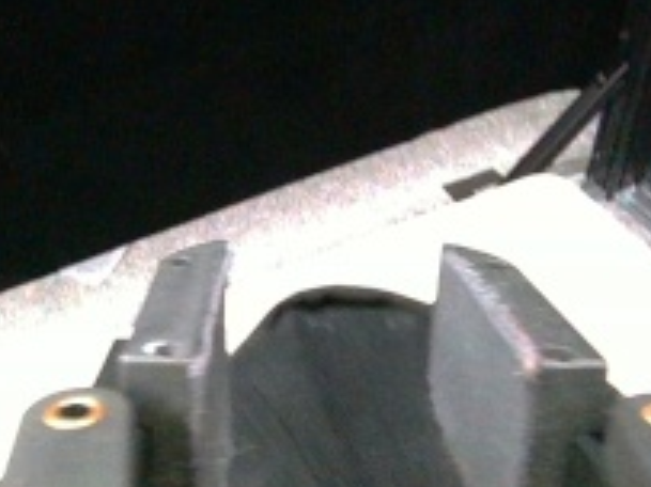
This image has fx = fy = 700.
Looking from the camera, how much further away is the surface at x=136, y=270 than the surface at x=274, y=33? Answer in a sentence.
Answer: The difference in camera distance, the surface at x=136, y=270 minus the surface at x=274, y=33, is 16.5 centimeters.
Looking at this photo, what's the depth of the surface at x=235, y=145? Answer in a sentence.
Answer: The image puts the surface at x=235, y=145 at a depth of 119.9 centimeters.
Say the depth of the surface at x=238, y=8. Answer in a sentence.
Answer: The camera is separated from the surface at x=238, y=8 by 104.0 centimeters.
What is the distance between the surface at x=254, y=59 and the surface at x=238, y=8, measured point to point? Answer in a sentence.
Answer: distance from the surface at x=254, y=59 to the surface at x=238, y=8 is roughly 9.2 centimeters
For the log: distance between the surface at x=136, y=270 and the surface at x=319, y=190? Answer in a sentence.
Answer: The surface at x=136, y=270 and the surface at x=319, y=190 are 39.7 centimeters apart.
Tell me the distance between the camera and the surface at x=319, y=190. Answer in a sentence.
Answer: Seen from the camera, the surface at x=319, y=190 lies at a depth of 140.7 centimeters.
So how far is the surface at x=184, y=113 from the surface at x=274, y=33? Answer in a sentence.
Answer: The segment joining the surface at x=184, y=113 and the surface at x=274, y=33 has a length of 19.1 centimeters.
